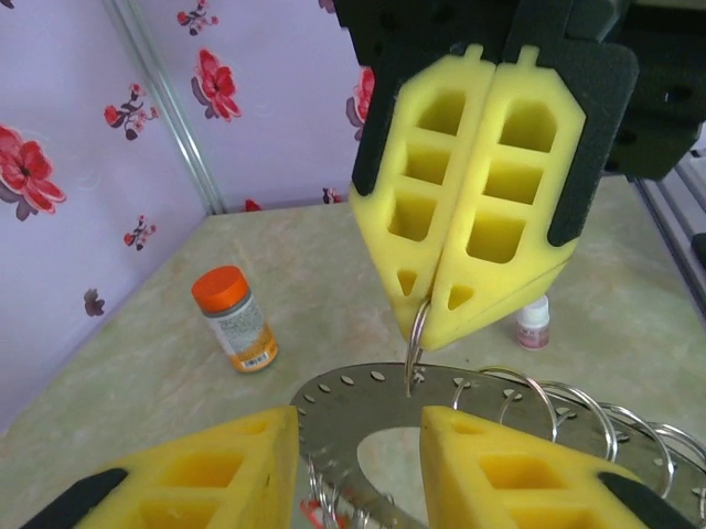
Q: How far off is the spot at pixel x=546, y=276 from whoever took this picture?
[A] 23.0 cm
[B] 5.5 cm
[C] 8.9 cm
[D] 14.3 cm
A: C
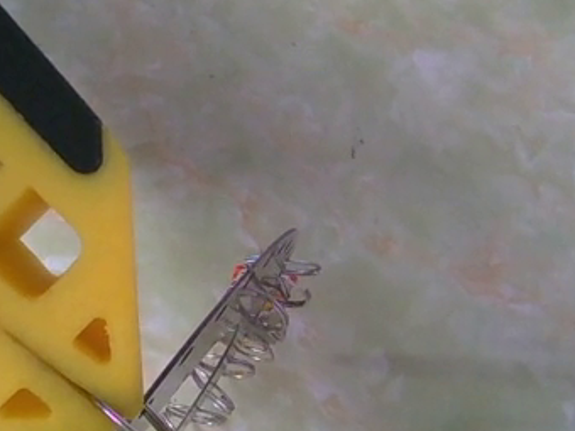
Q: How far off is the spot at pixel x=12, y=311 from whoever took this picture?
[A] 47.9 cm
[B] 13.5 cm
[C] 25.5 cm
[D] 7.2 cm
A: D
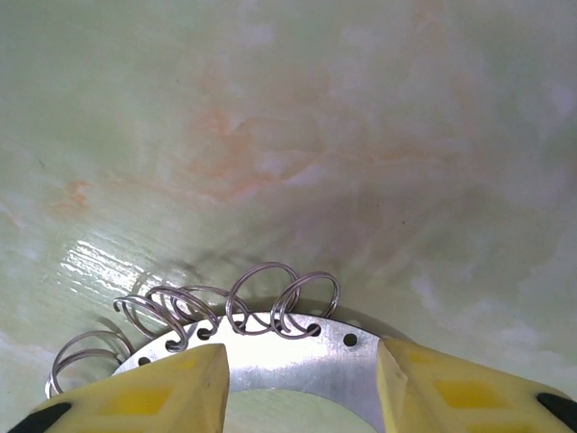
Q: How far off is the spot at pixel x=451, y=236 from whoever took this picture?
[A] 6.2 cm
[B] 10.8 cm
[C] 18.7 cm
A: B
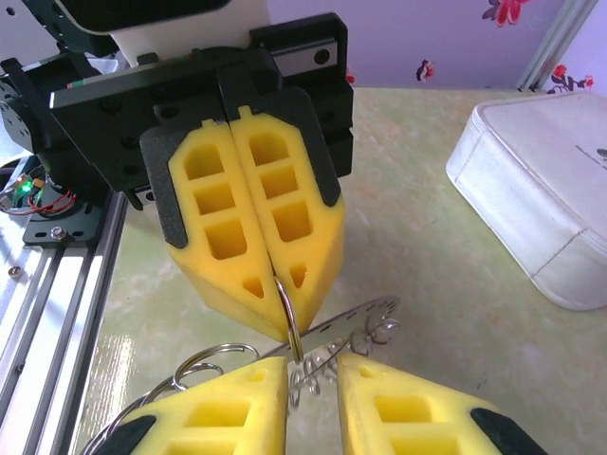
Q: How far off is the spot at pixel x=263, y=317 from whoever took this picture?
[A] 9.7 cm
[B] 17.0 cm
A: A
